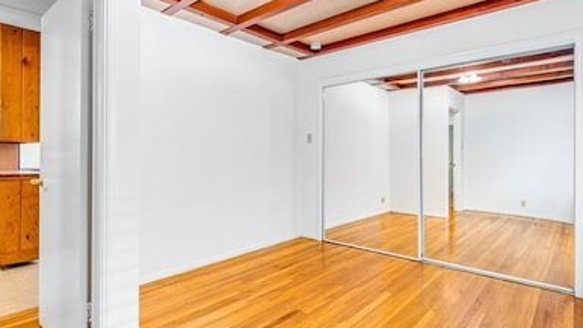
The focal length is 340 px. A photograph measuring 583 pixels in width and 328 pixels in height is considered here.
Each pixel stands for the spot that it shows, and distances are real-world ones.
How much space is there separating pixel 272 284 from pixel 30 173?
2954 mm

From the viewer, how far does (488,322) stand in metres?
2.44

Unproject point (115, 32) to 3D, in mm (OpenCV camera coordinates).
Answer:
(-938, -698, 1800)

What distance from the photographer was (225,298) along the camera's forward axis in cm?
279

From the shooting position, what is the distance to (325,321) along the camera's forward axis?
2432 millimetres

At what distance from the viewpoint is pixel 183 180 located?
3.49 metres

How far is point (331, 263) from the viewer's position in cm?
371

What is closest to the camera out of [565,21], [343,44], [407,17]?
[565,21]

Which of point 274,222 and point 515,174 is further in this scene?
point 515,174

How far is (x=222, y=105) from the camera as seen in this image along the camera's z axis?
12.7ft

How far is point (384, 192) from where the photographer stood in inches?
258

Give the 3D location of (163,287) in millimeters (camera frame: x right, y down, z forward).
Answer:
(-1134, 1094, 3004)

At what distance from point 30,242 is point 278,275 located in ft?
8.83

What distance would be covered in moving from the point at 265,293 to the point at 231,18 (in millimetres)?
2707

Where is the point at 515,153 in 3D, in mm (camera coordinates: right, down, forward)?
(3832, -180, 6070)

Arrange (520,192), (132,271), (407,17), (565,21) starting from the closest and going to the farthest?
1. (132,271)
2. (565,21)
3. (407,17)
4. (520,192)

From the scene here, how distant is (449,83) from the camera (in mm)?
5911

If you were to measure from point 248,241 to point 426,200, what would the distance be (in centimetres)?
370

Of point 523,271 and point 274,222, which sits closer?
point 523,271

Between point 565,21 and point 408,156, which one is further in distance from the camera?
point 408,156

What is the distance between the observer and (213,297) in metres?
2.81

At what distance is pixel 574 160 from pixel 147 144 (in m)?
3.71

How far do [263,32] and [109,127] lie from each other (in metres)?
2.62
